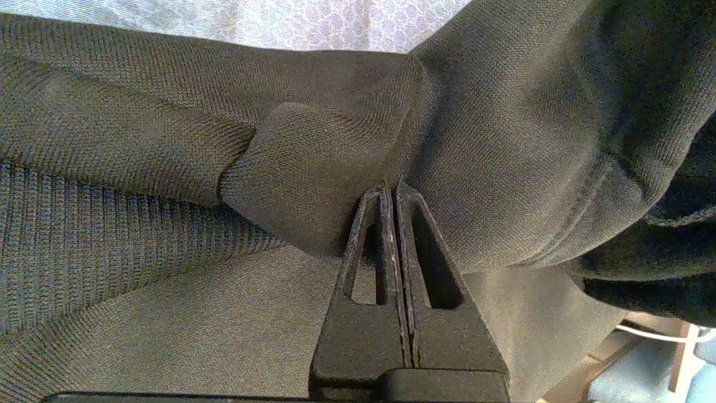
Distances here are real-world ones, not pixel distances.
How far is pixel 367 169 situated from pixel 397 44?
9.7 cm

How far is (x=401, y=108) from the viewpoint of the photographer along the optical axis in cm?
13.3

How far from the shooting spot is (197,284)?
124 mm

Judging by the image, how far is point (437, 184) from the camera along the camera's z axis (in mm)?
136

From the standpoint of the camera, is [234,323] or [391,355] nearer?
[391,355]

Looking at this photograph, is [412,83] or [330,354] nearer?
[330,354]

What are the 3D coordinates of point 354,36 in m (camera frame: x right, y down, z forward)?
(-0.001, -0.082, 0.175)

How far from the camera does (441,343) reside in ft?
0.234

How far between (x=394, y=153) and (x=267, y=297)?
72 mm

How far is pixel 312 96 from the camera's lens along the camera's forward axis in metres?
0.126

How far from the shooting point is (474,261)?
0.451 feet

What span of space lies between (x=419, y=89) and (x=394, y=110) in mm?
18

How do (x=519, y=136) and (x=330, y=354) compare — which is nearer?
(x=330, y=354)

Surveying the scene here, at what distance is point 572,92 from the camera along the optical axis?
15.2 centimetres

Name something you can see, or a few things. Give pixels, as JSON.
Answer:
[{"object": "hoodie", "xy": [313, 168]}]

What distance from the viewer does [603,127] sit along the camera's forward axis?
160mm

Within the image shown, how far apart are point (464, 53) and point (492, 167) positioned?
0.045 m

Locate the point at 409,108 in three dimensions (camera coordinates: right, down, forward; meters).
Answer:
(0.020, -0.037, 0.139)
